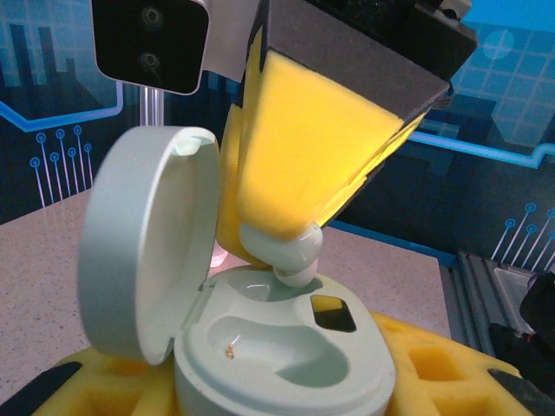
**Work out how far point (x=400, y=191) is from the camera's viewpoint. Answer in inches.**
26.7 in

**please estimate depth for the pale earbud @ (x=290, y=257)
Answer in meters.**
0.075 m

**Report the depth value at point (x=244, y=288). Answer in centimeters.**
8.2 cm

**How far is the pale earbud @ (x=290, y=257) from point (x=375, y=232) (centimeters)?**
68.0 cm

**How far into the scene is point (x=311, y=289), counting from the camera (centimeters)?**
8.2 cm

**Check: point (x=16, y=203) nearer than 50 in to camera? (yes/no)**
yes

